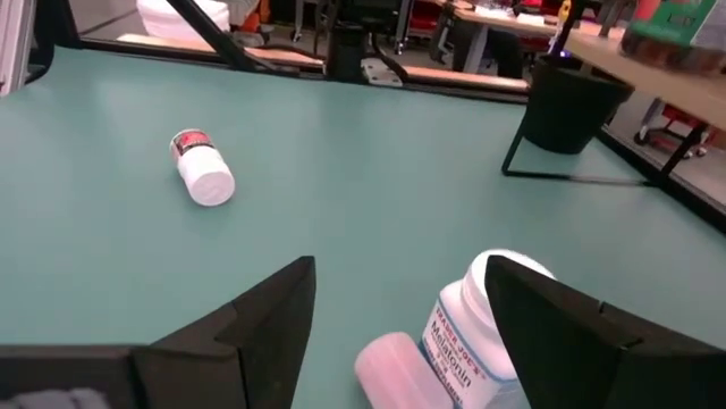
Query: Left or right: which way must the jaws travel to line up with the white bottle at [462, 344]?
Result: Right
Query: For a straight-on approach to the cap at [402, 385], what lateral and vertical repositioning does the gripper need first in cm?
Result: Right 0.6 cm, down 7.8 cm
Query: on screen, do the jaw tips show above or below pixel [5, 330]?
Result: Above
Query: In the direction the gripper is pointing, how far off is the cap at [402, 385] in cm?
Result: 3.0 cm
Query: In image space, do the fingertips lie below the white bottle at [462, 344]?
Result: No
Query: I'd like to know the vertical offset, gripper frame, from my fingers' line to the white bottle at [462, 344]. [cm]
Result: Down 5.5 cm
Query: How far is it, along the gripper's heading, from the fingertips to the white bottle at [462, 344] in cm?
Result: 3.1 cm
